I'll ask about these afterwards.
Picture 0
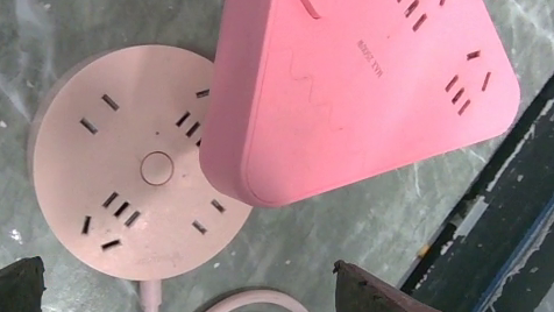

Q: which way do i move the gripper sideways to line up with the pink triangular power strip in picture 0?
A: Right.
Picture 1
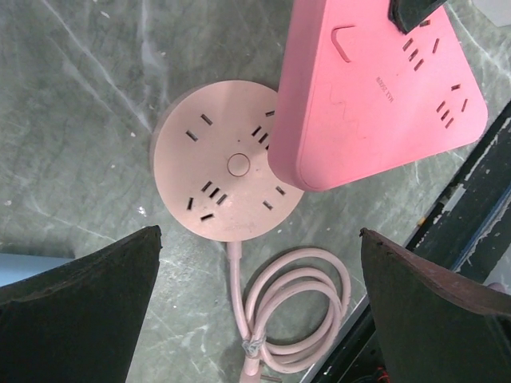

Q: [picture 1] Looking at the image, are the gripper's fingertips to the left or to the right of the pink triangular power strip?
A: Left.
